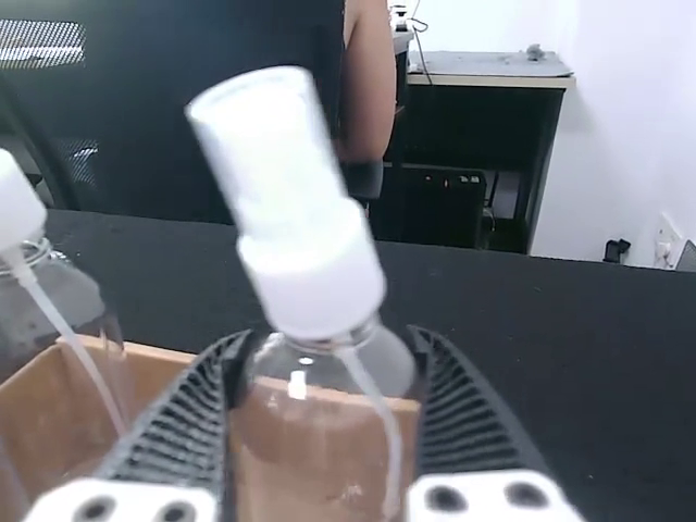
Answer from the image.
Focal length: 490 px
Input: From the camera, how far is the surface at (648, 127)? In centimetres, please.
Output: about 118.6 cm
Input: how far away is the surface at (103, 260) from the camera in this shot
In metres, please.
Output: about 0.308 m
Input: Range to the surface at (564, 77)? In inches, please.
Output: about 48.2 in
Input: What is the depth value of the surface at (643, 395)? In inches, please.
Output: about 8.3 in
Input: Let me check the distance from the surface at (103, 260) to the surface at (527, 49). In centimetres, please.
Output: about 141.5 cm
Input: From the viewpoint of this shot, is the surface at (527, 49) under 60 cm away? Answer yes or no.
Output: no
